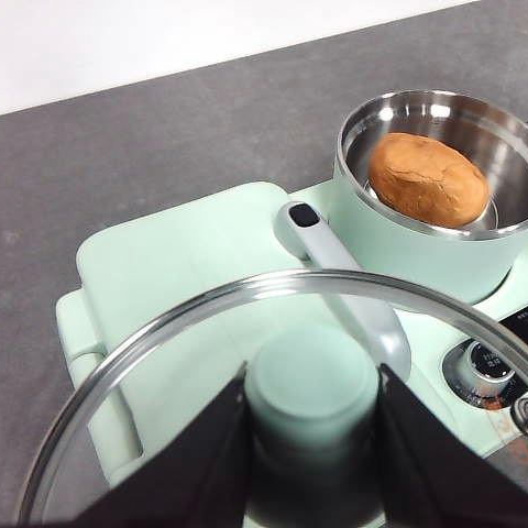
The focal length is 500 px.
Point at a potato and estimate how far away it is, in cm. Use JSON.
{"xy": [428, 179], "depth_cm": 35.5}
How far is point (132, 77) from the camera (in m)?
0.633
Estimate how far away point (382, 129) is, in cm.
39.5
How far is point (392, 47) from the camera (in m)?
0.728
